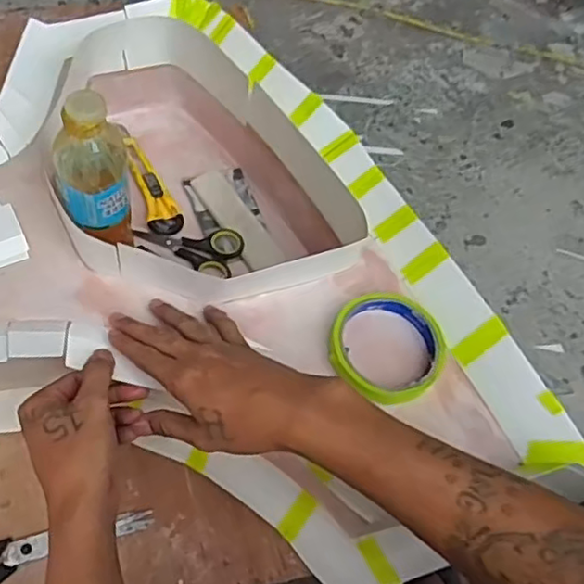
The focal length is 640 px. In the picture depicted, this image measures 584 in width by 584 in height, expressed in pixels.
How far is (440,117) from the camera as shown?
124.8cm

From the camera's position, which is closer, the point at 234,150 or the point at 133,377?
the point at 133,377

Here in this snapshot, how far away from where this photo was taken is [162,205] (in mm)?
670

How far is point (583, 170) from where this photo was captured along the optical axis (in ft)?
4.050

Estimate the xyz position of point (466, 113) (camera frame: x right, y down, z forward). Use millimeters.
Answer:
(315, -337, 1263)

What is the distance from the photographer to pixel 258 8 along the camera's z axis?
51.93 inches

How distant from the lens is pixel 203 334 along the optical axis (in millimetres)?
482

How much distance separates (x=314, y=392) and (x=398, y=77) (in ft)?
3.320

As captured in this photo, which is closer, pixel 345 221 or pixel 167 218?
pixel 345 221

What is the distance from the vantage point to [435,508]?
14.71 inches

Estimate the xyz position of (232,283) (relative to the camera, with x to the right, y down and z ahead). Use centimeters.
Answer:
(-5.4, -0.8, 54.7)

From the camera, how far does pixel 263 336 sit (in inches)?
21.23

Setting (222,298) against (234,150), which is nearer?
(222,298)

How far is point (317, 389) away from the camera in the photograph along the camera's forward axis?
42.1 cm

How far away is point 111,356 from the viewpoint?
490mm

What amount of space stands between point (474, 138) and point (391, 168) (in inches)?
7.32

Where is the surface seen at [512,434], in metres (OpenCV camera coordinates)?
(0.162, 0.107, 0.523)

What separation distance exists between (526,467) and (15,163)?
1.685 feet

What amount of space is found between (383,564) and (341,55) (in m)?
1.003

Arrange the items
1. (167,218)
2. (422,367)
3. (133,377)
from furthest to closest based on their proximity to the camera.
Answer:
(167,218), (422,367), (133,377)

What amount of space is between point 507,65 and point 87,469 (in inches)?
48.21

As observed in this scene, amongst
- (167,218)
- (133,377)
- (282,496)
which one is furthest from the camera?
(167,218)

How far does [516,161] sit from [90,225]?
36.11 inches
